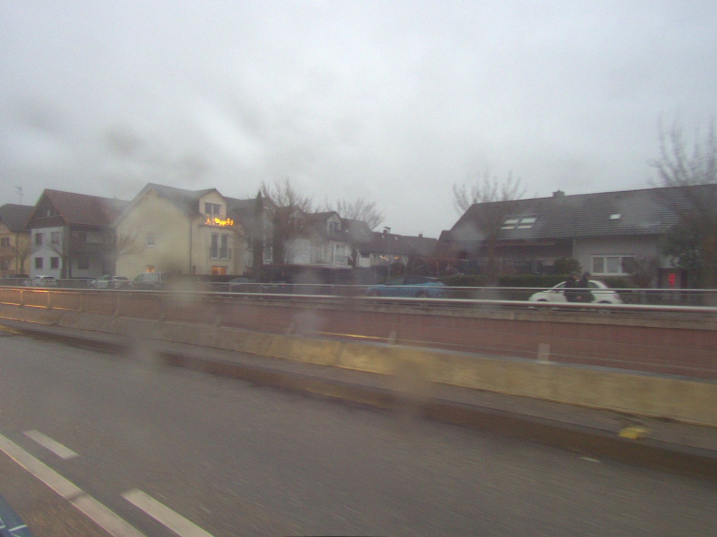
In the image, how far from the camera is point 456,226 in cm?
3822

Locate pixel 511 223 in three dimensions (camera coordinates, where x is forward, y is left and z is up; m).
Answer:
(16.11, -5.40, 1.56)

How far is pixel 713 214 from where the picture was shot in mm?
12067

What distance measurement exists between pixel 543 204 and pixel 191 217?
29.3 m

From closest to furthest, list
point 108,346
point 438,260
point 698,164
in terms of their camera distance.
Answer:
point 108,346 < point 698,164 < point 438,260

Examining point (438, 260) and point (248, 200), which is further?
point (248, 200)

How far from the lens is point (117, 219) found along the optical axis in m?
41.0

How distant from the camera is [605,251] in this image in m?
30.8

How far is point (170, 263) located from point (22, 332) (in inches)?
1078

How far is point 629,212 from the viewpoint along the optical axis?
31.8 m

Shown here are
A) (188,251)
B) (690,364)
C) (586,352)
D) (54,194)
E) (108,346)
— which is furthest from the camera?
(54,194)

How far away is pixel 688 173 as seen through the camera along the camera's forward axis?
44.1 feet

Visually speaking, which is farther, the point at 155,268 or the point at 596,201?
the point at 155,268

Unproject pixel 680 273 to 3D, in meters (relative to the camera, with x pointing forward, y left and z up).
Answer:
(30.12, -20.80, -0.28)

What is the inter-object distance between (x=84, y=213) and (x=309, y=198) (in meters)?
28.8

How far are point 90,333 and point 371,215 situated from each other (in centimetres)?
1275

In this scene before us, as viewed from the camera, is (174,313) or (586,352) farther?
(586,352)

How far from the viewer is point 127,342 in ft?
31.3

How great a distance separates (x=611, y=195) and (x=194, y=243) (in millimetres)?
33398

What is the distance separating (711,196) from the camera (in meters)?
12.6

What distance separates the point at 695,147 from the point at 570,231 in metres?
18.1

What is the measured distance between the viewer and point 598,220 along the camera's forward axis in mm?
32006

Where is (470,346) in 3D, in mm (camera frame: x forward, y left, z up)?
(14210, -3502, -2363)
